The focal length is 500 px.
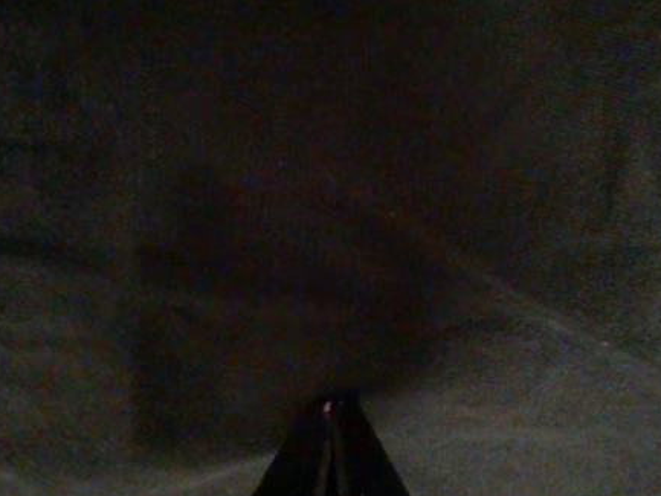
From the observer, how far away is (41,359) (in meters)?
0.101

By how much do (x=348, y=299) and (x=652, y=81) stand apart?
2.31 inches

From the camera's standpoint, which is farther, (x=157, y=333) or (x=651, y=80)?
(x=157, y=333)

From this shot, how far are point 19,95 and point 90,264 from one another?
0.032 meters

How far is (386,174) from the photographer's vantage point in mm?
82

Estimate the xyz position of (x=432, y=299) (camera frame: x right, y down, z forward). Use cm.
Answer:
(1.8, 0.9, 8.6)

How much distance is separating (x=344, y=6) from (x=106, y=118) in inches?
1.75

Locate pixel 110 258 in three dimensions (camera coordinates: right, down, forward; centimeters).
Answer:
(-4.1, 0.2, 9.3)

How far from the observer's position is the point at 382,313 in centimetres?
8.8

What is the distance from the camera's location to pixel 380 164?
0.082 meters

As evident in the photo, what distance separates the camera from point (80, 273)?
94 mm

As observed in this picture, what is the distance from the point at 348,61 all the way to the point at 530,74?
28 mm

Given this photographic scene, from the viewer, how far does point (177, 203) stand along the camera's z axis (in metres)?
0.088

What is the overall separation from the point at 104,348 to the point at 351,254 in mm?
54

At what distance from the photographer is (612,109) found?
0.247 feet

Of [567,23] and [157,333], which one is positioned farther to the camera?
[157,333]

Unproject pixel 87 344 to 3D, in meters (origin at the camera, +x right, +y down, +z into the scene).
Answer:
(-0.049, 0.019, 0.099)

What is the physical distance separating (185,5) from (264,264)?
45 mm

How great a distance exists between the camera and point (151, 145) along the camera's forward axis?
8.6 centimetres

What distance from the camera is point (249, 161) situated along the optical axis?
85mm
